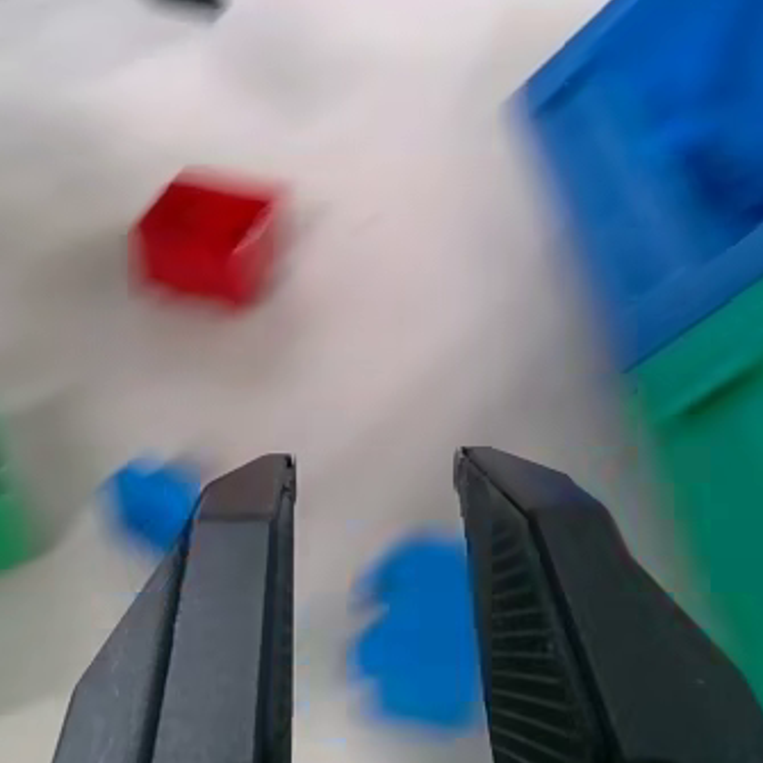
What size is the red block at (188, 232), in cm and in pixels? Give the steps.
Physical span ~ 3.5 cm
Endpoints: (140, 222), (276, 252)
Apparent span = sqrt((276 - 140)**2 + (252 - 222)**2) = 139 px
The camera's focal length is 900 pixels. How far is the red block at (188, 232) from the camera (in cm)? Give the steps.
Depth = focal length * physical span / apparent span = 900 * 3.5 / 139 = 22.7 cm
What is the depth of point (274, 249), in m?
0.24
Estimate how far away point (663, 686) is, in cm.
6.2
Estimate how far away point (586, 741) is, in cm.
6.0
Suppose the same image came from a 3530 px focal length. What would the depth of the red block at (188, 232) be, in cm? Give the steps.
Depth = focal length * physical span / apparent span = 3530 * 3.5 / 139 = 88.9 cm
